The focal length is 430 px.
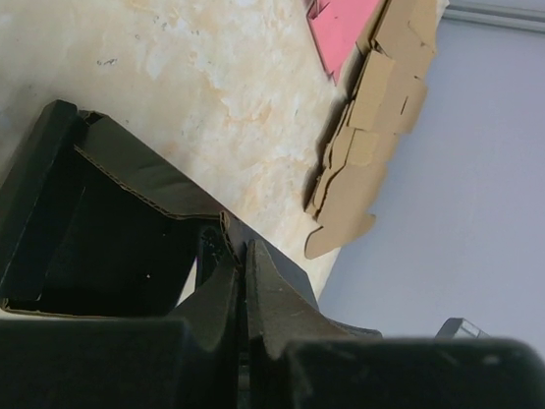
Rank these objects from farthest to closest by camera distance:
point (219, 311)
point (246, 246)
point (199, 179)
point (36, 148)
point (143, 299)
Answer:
point (199, 179) → point (143, 299) → point (36, 148) → point (246, 246) → point (219, 311)

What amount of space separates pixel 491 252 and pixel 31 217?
696mm

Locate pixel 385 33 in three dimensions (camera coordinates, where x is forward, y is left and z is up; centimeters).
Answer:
(49.1, -12.9, 19.6)

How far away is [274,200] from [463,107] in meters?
0.505

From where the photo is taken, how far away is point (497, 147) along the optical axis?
73.0 cm

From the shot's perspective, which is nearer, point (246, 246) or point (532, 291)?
point (246, 246)

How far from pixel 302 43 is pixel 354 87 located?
0.527ft

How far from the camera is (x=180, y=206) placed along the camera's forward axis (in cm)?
16.8

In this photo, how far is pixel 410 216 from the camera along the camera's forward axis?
2.473 ft

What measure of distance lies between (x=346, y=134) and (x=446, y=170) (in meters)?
0.328

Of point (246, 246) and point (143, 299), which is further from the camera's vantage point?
point (143, 299)

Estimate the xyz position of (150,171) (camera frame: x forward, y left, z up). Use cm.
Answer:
(17.8, 5.2, 1.4)

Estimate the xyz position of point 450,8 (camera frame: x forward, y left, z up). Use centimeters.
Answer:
(80.0, -33.1, 36.6)

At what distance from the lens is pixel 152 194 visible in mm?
172

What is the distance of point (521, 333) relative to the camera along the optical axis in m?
0.659

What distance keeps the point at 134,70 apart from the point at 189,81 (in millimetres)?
46

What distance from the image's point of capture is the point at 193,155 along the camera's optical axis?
11.23 inches

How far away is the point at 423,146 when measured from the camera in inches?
30.42

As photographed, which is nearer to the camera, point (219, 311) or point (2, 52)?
point (219, 311)

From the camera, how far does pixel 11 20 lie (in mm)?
154

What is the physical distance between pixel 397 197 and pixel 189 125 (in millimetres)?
572

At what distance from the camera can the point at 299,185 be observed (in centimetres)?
46.5

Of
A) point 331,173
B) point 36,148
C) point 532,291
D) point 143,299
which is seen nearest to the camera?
point 36,148
